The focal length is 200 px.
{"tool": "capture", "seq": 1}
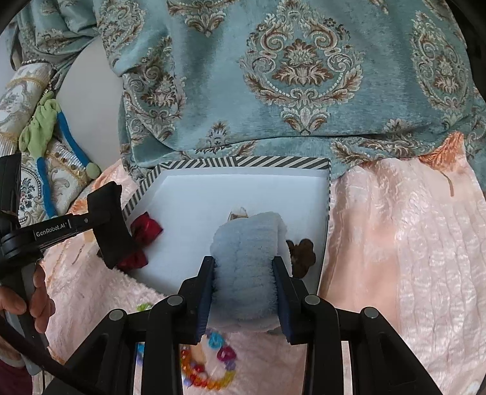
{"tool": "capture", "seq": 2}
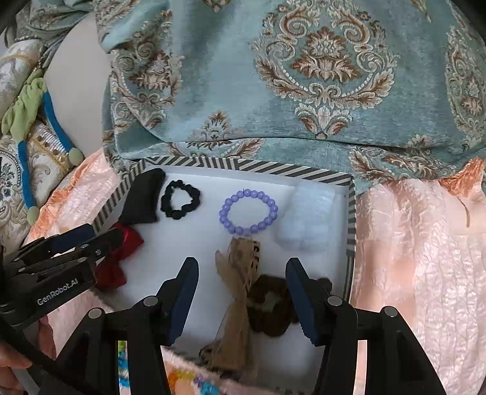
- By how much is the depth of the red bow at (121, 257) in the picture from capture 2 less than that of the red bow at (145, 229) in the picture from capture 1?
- 2.8 in.
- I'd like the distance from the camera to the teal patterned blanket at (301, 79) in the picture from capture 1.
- 11.3 in.
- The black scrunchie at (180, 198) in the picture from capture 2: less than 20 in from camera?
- Yes.
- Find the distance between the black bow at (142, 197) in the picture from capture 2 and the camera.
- 10.2 in.
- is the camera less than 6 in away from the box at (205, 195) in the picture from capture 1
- No.
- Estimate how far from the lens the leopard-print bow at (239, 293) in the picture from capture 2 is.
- 6.0 in.
